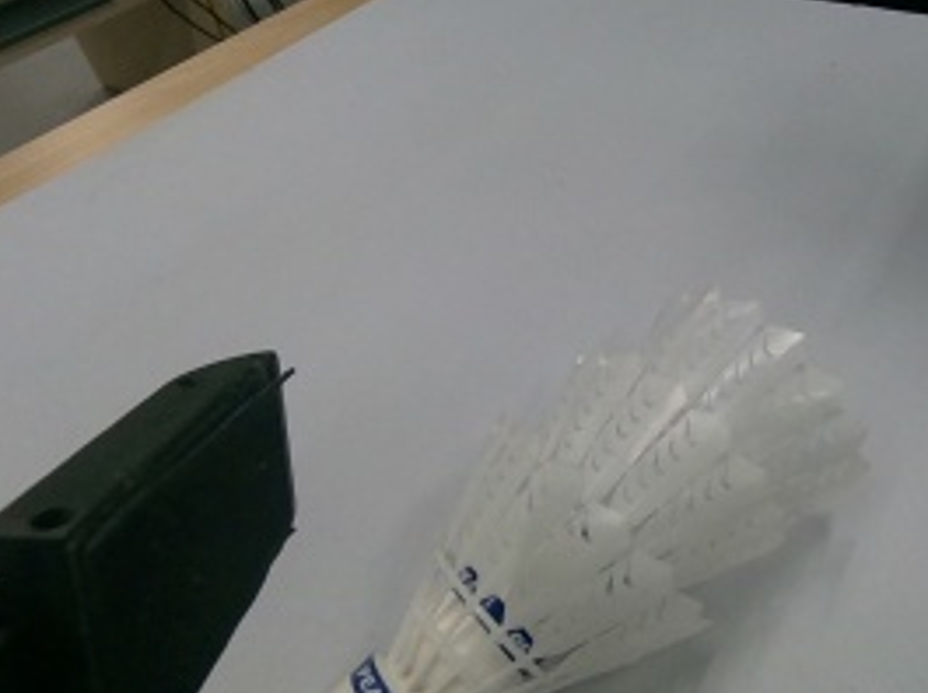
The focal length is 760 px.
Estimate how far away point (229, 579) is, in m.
0.078
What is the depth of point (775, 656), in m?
0.175
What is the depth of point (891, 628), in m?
0.176
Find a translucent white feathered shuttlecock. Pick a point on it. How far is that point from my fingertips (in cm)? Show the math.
Where the fingertips would meet: pixel (619, 386), depth ≈ 11.4 cm
Translucent white feathered shuttlecock: pixel (695, 442), depth ≈ 15.3 cm
Ahead = object depth - fingertip depth = 15.3 - 11.4 = 3.9 cm
Right of the fingertips ≈ 1.9 cm
Down from the fingertips ≈ 1.4 cm
Total distance = √(ahead² + right² + down²) = √(3.9² + 1.9² + 1.4²) = 4.6 cm
